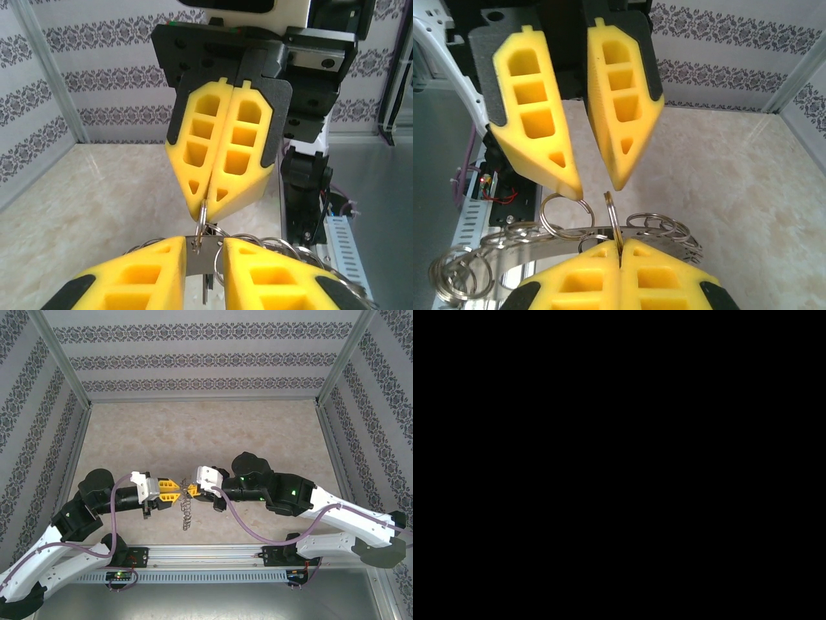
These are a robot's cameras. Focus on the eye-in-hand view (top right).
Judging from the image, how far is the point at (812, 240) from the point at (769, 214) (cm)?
Estimated: 9.4cm.

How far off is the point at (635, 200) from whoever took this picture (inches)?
Its depth is about 19.9in.

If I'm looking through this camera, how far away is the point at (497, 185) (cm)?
Roughly 45.9cm.

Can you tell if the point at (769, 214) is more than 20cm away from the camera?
yes

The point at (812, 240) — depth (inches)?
Close to 20.4in.

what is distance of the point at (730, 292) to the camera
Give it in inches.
About 16.7in.

